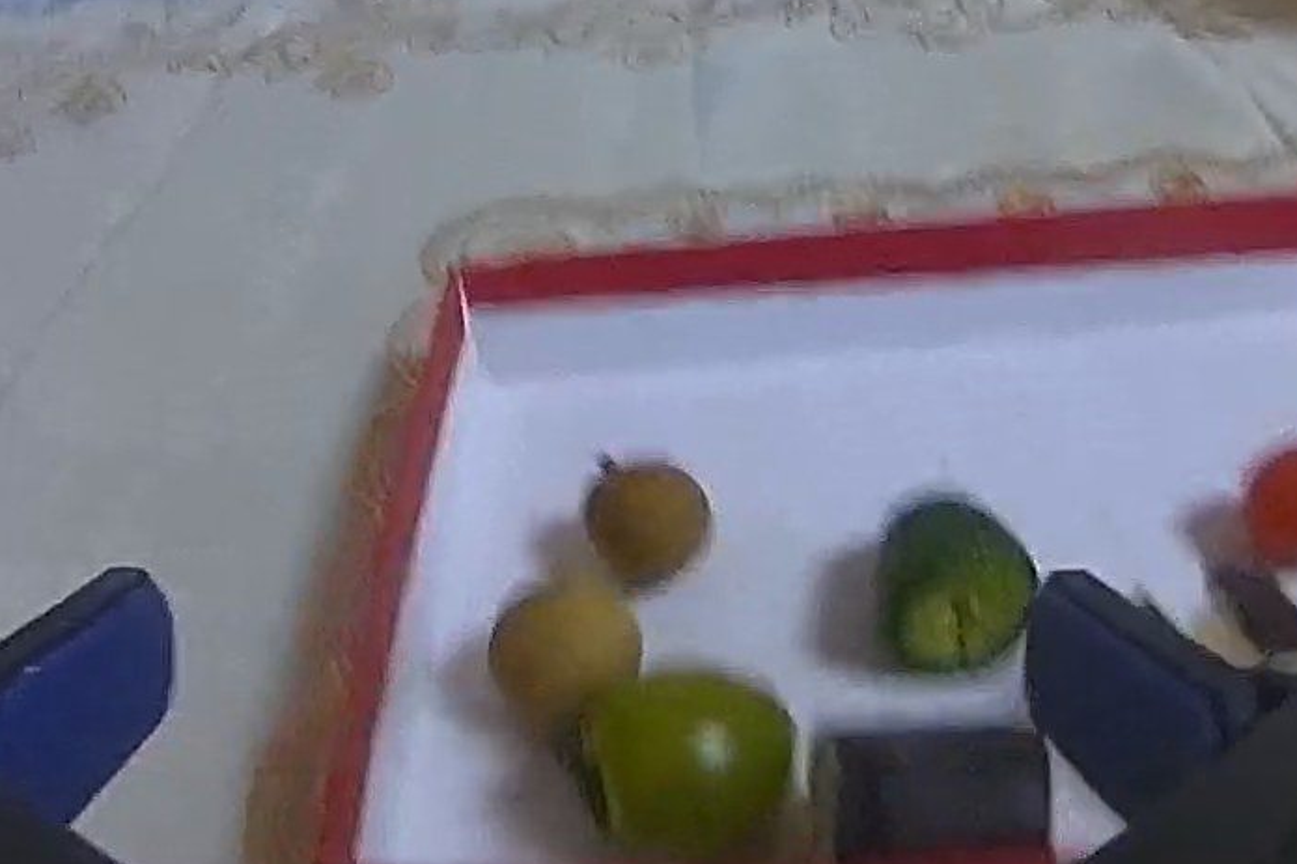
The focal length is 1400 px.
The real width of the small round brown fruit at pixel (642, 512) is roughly 26 millimetres.
